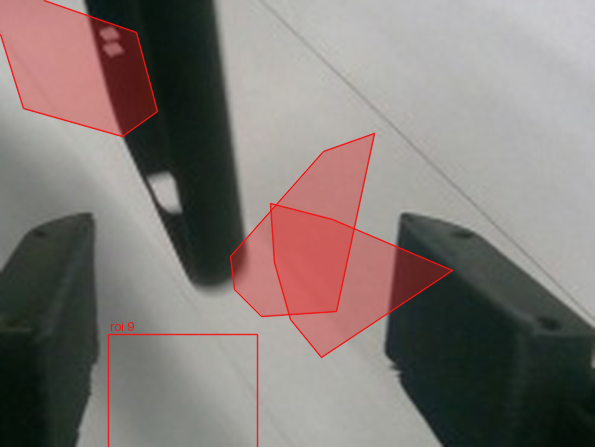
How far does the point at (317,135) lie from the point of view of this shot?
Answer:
9.1 inches
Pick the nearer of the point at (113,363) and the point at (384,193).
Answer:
The point at (113,363)
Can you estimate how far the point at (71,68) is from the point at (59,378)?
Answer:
7.5 inches
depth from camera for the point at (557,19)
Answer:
10.4 inches
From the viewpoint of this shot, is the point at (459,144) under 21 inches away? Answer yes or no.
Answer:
Yes
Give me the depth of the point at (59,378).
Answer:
3.0 inches
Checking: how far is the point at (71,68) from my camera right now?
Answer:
9.5 inches
